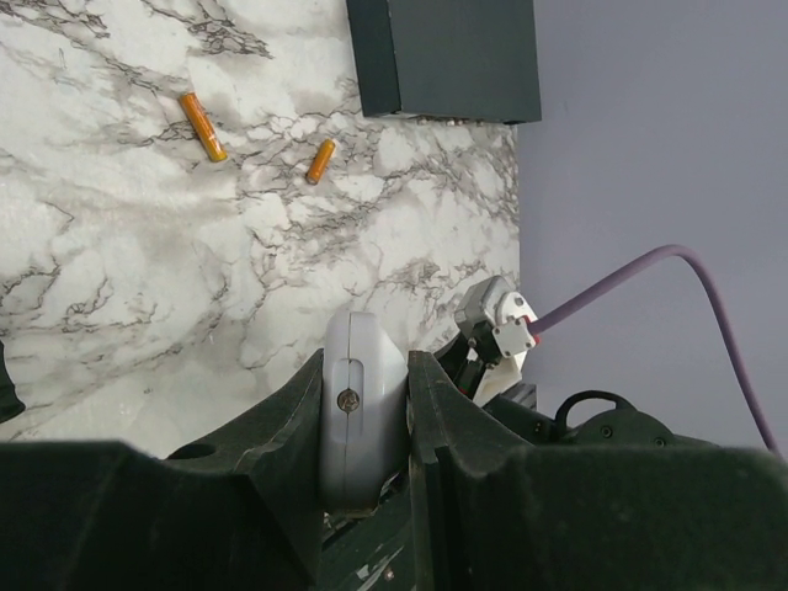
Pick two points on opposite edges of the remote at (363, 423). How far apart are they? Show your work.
True size ≈ 4.5 cm
Opposite edges: (363, 312), (363, 511)
Size in the image = 511 − 312 = 199 px
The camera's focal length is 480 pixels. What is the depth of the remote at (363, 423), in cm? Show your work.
Depth = focal length × true size ÷ size in the image = 480 × 4.5 ÷ 199 = 10.9 cm
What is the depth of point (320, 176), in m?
0.394
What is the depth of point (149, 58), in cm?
28.0
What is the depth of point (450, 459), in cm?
6.6
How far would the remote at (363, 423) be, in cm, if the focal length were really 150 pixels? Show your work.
Depth = focal length × true size ÷ size in the image = 150 × 4.5 ÷ 199 = 3.4 cm
